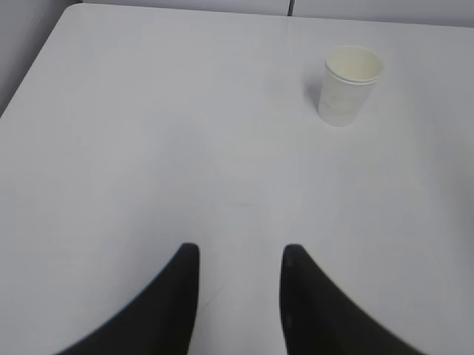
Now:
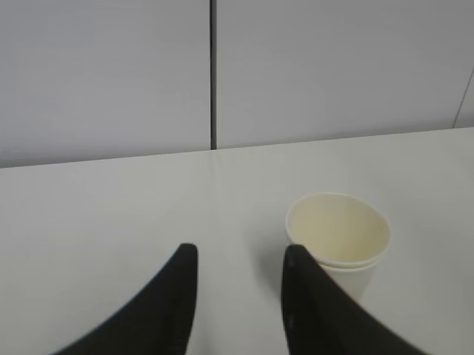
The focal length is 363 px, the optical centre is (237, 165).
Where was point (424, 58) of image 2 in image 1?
out of view
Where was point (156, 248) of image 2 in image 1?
[248, 69]
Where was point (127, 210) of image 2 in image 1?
[230, 44]
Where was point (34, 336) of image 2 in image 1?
[185, 96]
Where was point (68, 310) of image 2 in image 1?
[201, 89]
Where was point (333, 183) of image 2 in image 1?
[375, 48]
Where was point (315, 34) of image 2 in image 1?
out of view
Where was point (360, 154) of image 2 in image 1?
[405, 31]
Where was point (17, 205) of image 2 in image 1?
[163, 30]
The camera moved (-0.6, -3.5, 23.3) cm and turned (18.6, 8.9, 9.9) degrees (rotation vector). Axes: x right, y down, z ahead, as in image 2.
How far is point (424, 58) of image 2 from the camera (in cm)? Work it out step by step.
In image 1: out of view, so can't triangulate
Depth by eye: about 51.9 cm
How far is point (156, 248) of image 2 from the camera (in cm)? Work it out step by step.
In image 1: (248, 69)
Lens distortion: small
Corrected for the turn = (248, 69) rotated by (-18.6, -8.9, -9.9) degrees = (185, 193)
Parallax in y = 193 - 248 = -55 px
Pixels from centre = 193 - 165 = 28 px
Depth = (focal length * move down - pixels from centre * move ahead) / parallax = (363 * (-3.5) - 28 * 23.3) / (-55) = (-1270.5 - 652.4) / (-55) = -1922.9 / (-55) = 35.0 cm
